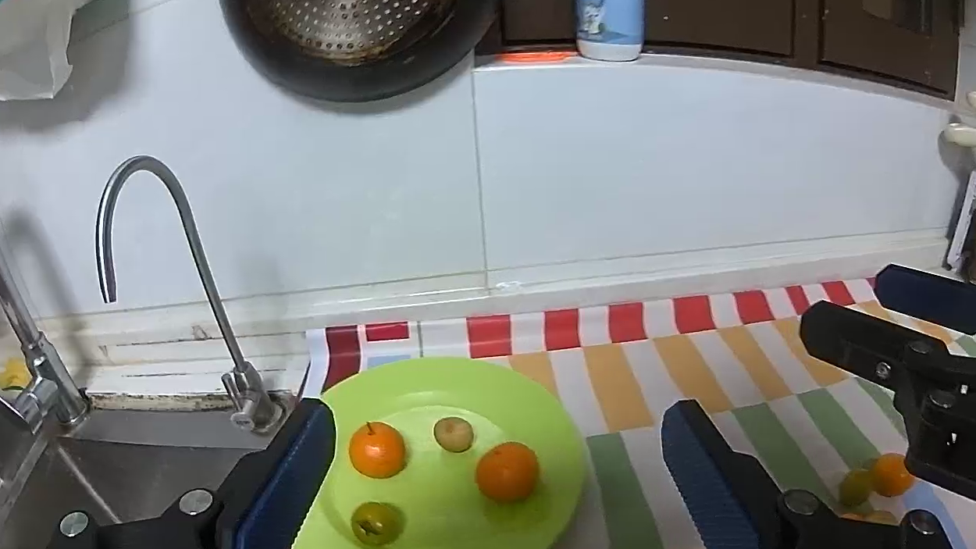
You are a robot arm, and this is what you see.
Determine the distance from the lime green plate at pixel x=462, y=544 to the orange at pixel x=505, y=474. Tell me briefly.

Straight line: 5.3cm.

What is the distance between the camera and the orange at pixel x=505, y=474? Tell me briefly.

Looks like 27.9cm.

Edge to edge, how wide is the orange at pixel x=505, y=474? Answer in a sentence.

I'd say 3.9cm.

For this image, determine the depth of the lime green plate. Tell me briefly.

26.3cm.

